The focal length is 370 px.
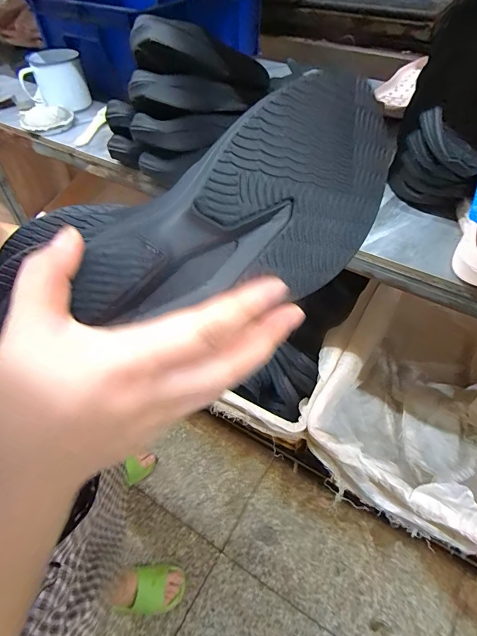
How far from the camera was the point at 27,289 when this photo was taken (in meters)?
0.16

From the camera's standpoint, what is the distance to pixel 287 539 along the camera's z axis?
1.10m

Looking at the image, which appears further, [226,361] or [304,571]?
[304,571]

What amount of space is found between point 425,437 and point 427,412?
0.09 metres

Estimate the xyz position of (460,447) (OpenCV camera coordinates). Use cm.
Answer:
(62.8, 36.5, 104.0)

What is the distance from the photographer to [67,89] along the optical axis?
80.6cm

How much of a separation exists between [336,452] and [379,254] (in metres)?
0.46

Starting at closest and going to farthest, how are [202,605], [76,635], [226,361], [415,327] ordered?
[226,361]
[76,635]
[202,605]
[415,327]

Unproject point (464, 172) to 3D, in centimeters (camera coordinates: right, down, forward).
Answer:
(26.8, -17.3, 43.6)

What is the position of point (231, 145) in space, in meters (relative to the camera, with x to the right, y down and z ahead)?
(-0.004, -0.089, 0.189)

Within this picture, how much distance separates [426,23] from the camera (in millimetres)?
1385

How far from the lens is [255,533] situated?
1.10 m

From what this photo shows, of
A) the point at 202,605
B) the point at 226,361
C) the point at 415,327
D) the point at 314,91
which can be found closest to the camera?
the point at 226,361

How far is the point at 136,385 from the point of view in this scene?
0.503 ft

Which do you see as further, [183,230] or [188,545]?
[188,545]

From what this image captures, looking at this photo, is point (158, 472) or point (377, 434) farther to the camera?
point (158, 472)

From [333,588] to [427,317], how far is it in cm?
84.1

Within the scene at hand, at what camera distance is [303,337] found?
117.7 centimetres

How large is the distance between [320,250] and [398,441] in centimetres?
98.8

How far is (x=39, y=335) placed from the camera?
15.3 centimetres

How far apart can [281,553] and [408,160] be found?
42.20 inches

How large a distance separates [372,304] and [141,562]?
96.2 centimetres

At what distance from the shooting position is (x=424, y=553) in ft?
3.56
